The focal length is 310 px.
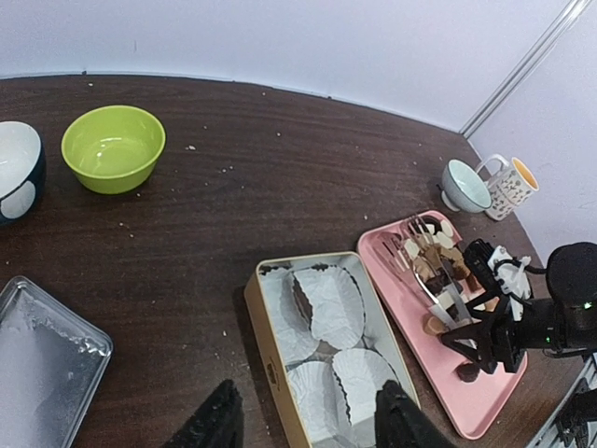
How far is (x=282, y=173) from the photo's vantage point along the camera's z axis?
414 mm

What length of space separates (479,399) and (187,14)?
2.305 feet

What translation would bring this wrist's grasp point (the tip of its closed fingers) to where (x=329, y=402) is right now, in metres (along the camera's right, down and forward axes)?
(0.020, 0.104, 0.169)

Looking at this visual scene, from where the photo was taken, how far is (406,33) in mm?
522

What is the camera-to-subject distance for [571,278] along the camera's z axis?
19.3 cm

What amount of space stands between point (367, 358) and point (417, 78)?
0.615 meters

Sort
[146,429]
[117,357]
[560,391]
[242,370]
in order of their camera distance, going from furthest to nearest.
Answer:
[560,391] → [242,370] → [117,357] → [146,429]

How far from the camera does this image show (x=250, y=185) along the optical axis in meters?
0.381

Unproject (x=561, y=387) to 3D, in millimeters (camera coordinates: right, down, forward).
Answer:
(489, 296, 416)

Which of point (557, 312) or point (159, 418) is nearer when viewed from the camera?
point (159, 418)

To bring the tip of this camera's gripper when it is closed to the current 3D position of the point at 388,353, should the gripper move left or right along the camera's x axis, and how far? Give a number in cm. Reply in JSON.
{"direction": "right", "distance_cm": 7.9}

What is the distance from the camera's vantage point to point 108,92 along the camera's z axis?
14.59 inches

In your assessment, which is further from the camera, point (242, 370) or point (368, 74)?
point (368, 74)

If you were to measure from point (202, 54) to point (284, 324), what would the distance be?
0.452m

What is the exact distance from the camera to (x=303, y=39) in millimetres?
488

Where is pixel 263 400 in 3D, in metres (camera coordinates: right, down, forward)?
(-0.038, 0.148, 0.251)

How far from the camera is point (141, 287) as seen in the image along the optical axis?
0.261 metres

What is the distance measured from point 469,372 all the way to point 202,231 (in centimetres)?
35.9

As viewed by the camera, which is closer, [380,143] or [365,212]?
[365,212]

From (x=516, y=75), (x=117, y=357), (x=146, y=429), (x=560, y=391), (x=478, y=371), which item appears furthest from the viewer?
(x=516, y=75)

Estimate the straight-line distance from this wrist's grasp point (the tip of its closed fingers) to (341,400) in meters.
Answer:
0.195

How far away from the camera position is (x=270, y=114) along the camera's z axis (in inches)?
18.86

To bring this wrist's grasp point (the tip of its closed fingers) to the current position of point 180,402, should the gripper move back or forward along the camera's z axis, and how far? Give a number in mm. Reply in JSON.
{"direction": "forward", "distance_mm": 129}

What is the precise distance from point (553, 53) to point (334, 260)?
0.845 meters

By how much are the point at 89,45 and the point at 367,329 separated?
0.578 metres

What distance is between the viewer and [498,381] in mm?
363

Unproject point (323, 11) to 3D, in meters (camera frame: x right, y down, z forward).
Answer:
(0.028, -0.382, 0.450)
